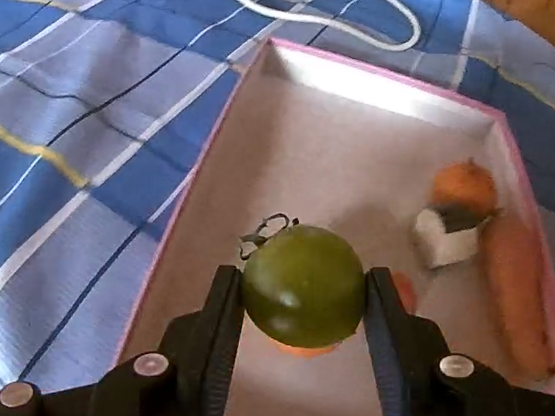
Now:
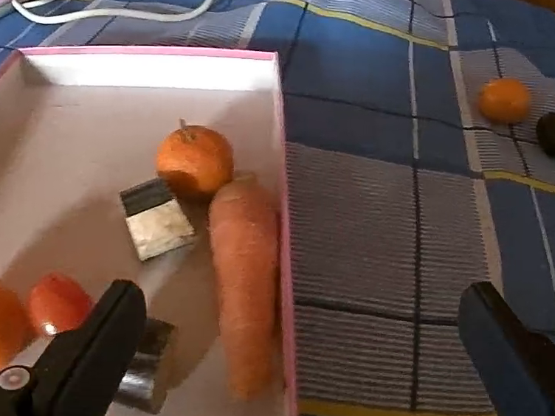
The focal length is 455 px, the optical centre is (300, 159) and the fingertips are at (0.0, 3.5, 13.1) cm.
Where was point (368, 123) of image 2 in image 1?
[550, 184]
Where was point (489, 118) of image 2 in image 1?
out of view
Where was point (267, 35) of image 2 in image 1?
[470, 86]
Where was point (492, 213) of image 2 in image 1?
out of view
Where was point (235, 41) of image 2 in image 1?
[448, 85]
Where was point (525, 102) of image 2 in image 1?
out of view
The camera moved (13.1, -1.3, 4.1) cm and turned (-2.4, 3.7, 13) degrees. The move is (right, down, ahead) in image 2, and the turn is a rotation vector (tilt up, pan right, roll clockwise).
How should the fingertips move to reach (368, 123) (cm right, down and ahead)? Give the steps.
Same point in image 1: (550, 184)
Lens distortion: too large to triangulate
Depth ≈ 28.9 cm
Right of the camera = (x - centre x) · depth / focal length = (368 - 300) · 28.9 / 455 = 4.3 cm
Down from the camera = (y - centre y) · depth / focal length = (123 - 159) · 28.9 / 455 = -2.3 cm
From the fingertips = (right, down, depth) - fingertips = (4.3, -2.3, 28.9) - (0.0, 3.5, 13.1) = (4.3, -5.8, 15.8) cm
Would the fingertips close on that exact spot? no
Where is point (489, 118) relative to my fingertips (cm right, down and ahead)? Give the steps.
Same point in image 1: out of view, so can't triangulate
Depth ≈ 30.8 cm
Right of the camera ≈ 13.7 cm
Down from the camera ≈ -3.0 cm
From the fingertips = (right, down, depth) - fingertips = (13.7, -3.0, 30.8) - (0.0, 3.5, 13.1) = (13.7, -6.5, 17.7) cm
Would the fingertips close on that exact spot? no
